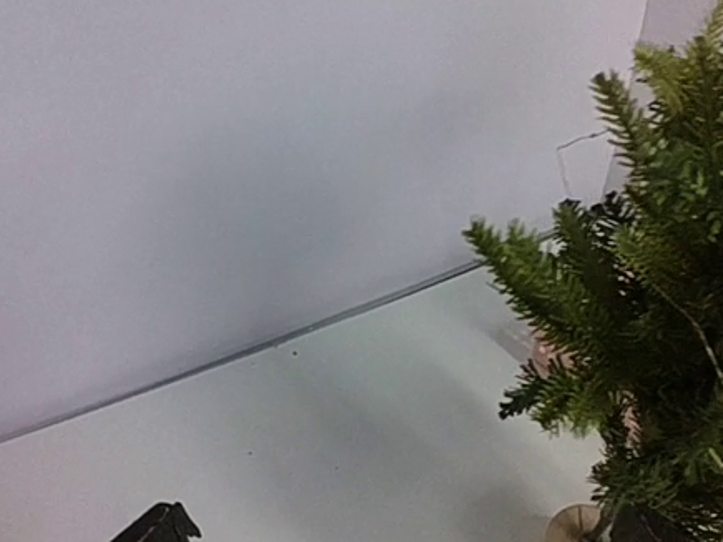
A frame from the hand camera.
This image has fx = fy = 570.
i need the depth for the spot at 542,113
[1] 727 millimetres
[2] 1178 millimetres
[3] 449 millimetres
1
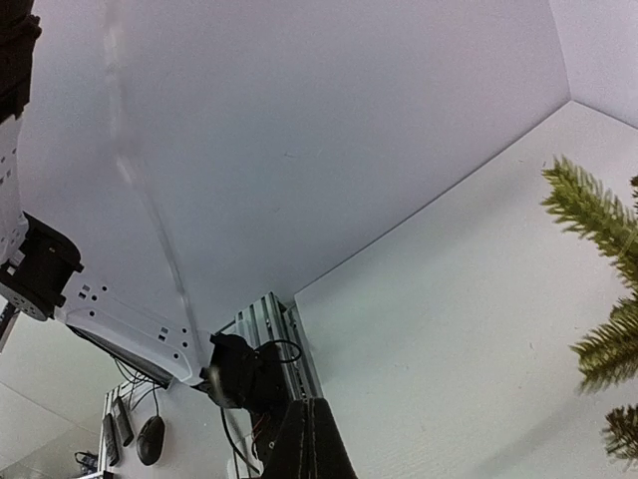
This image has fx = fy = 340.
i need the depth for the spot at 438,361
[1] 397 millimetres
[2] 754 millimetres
1
